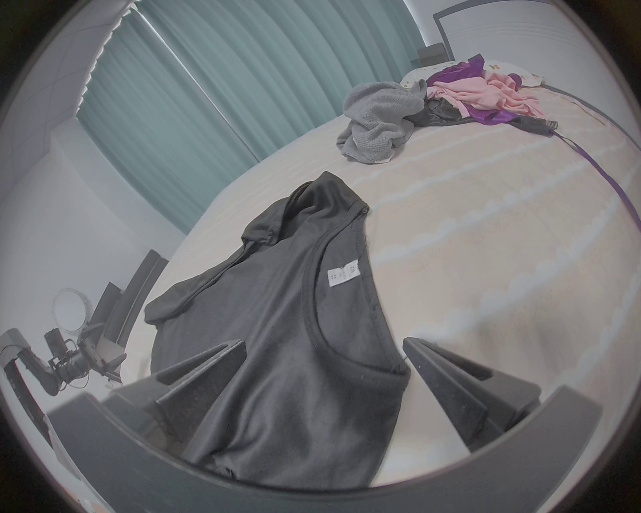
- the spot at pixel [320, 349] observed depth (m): 0.13
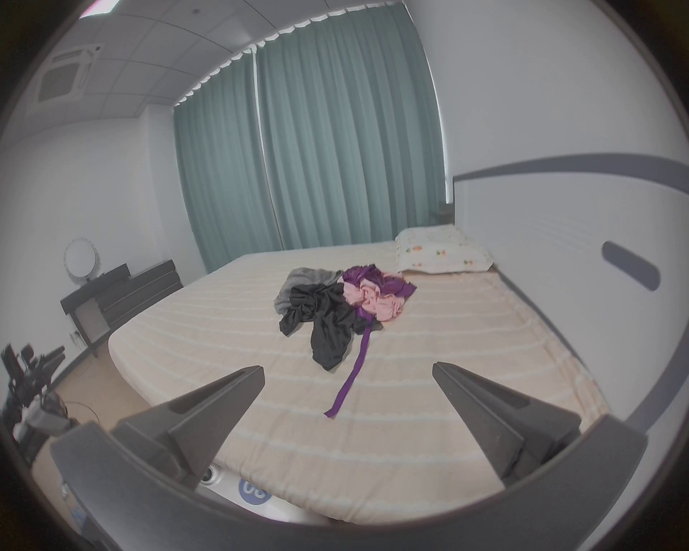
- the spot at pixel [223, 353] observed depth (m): 0.49
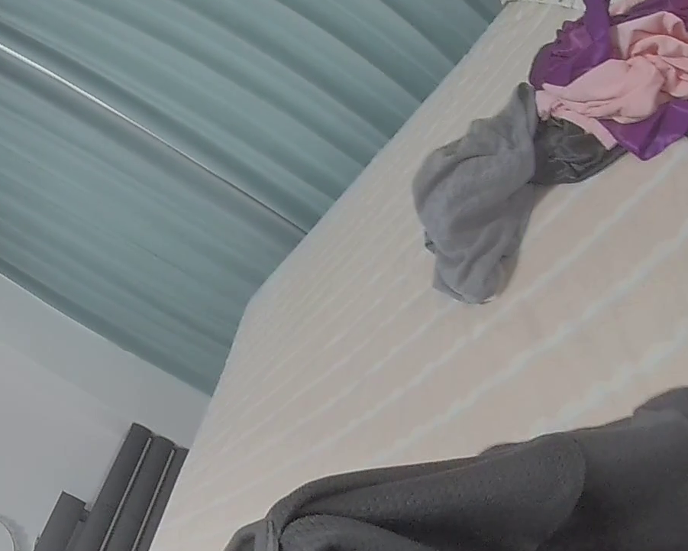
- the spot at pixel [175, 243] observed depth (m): 2.03
